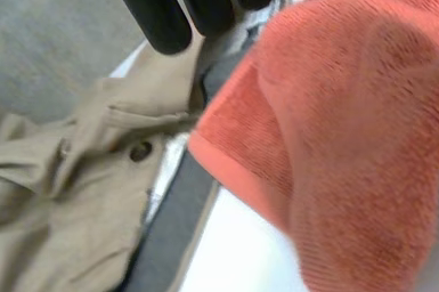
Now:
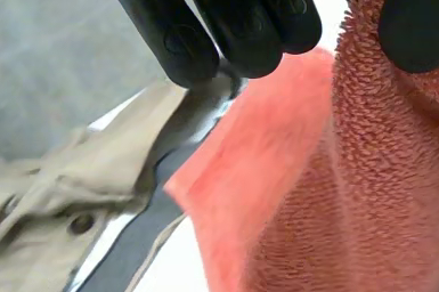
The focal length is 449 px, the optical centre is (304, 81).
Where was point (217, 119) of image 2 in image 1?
[249, 29]
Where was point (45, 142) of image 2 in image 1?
[64, 103]
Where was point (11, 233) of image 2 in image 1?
[73, 174]
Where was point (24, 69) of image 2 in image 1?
[27, 32]
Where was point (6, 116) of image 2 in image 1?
[20, 84]
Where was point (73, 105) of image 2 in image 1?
[85, 61]
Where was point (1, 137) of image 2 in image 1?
[20, 106]
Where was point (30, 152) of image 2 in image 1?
[52, 116]
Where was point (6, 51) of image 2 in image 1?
[4, 17]
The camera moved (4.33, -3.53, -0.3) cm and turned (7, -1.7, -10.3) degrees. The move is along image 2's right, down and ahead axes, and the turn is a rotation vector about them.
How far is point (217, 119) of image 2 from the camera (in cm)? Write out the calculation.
Match in image 1: (249, 29)
Lens distortion: small
Corrected for the turn = (249, 29) rotated by (-7, 1.7, 10.3) degrees = (268, 76)
Disparity in x = 268 - 217 = 51 px
Pixels from centre = 268 - 304 = -36 px
Depth = (focal length * move right - pixels from centre * move ahead) / disparity = (449 * 4.33 - (-36) * (-0.3)) / 51 = (1944.17 - 10.8) / 51 = 1933.37 / 51 = 37.9 cm
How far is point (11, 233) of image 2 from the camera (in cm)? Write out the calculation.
Match in image 1: (73, 174)
Lens distortion: small
Corrected for the turn = (73, 174) rotated by (-7, 1.7, 10.3) degrees = (66, 188)
Disparity in x = 66 - 11 = 55 px
Pixels from centre = 66 - 304 = -238 px
Depth = (focal length * move right - pixels from centre * move ahead) / disparity = (449 * 4.33 - (-238) * (-0.3)) / 55 = (1944.17 - 71.4) / 55 = 1872.77 / 55 = 34.1 cm
